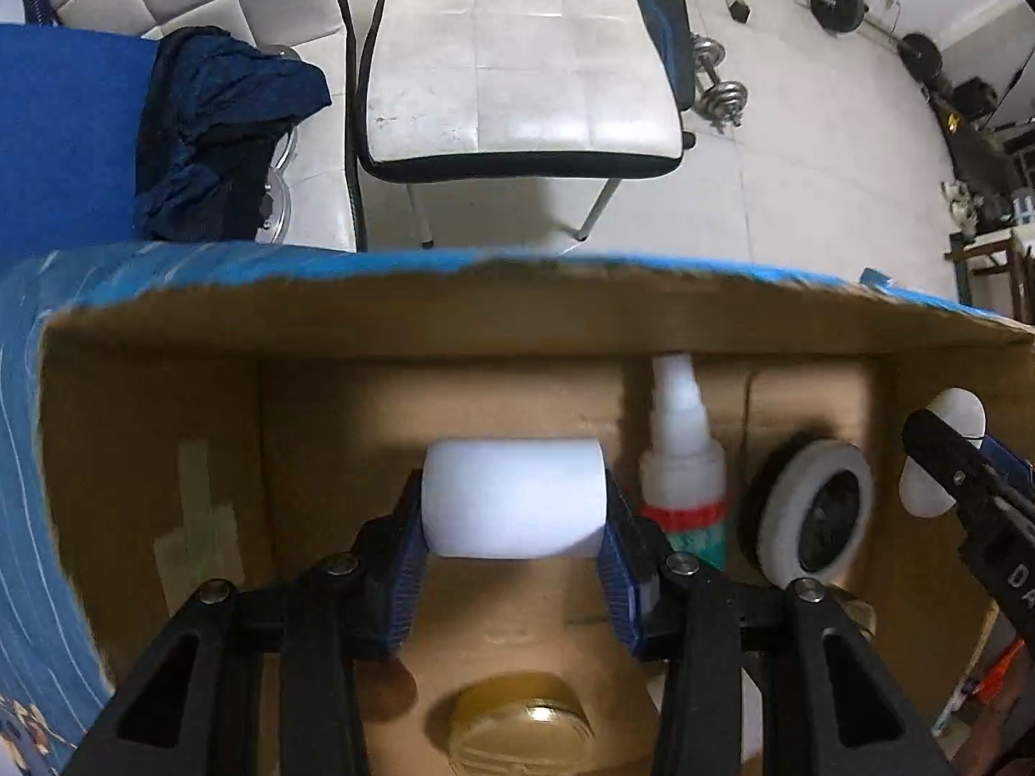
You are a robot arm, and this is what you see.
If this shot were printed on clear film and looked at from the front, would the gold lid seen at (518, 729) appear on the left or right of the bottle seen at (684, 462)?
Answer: left
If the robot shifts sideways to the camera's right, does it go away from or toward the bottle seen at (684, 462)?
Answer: toward
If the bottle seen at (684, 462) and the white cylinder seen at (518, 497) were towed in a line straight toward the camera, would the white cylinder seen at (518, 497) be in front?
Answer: yes
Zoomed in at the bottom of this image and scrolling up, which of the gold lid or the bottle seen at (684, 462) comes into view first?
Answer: the gold lid
